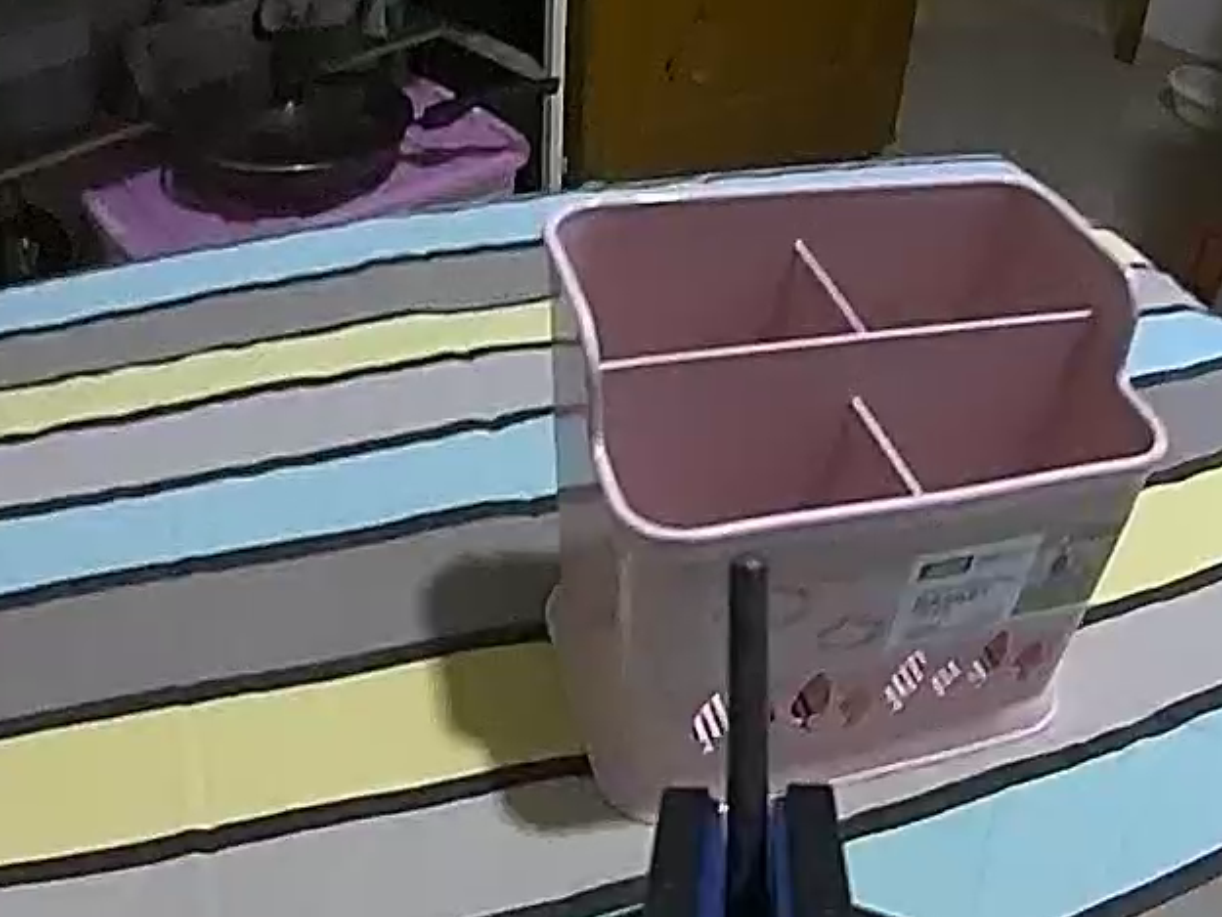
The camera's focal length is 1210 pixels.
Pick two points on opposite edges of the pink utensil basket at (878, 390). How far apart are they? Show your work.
Actual size ≈ 16.5 cm
Edges: (838, 186), (870, 770)
Apparent size = √((870 - 838)² + (770 - 186)²) = 585 px
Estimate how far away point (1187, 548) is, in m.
0.427
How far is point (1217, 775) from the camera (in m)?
0.347
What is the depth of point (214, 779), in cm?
31.4
